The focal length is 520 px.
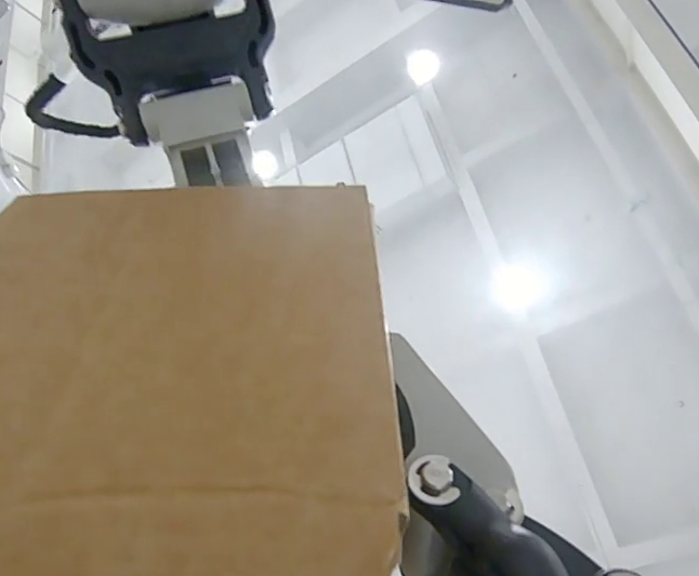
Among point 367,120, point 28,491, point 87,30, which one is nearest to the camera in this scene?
point 28,491

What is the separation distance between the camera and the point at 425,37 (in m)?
6.690

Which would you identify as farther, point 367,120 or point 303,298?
point 367,120

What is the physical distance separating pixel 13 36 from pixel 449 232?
252.16 inches

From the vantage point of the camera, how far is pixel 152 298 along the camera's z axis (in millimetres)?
91

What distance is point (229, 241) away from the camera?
10.5 cm

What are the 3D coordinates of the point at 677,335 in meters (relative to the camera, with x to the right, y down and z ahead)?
(3.230, 0.454, 4.874)

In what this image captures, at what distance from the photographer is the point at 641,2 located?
194.76 inches

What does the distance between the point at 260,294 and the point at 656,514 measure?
230.81 inches

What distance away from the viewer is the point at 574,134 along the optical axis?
223.43 inches

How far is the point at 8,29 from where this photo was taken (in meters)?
7.239

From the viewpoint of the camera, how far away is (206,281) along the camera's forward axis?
95mm

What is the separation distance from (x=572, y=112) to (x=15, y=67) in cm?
715.7

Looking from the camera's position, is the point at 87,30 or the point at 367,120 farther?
the point at 367,120

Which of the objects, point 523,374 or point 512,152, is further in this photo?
point 512,152

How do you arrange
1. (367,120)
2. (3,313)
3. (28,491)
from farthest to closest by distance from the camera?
(367,120) → (3,313) → (28,491)

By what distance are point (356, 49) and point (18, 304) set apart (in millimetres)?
7255

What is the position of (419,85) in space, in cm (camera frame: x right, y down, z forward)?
(87.2, -250.3, 664.9)

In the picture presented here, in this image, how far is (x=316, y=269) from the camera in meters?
0.097

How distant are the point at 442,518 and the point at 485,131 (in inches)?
256.77

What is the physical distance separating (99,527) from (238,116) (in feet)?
0.347

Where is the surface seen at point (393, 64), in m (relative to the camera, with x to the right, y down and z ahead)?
(0.558, -2.809, 6.771)

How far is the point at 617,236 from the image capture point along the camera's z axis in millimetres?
5288
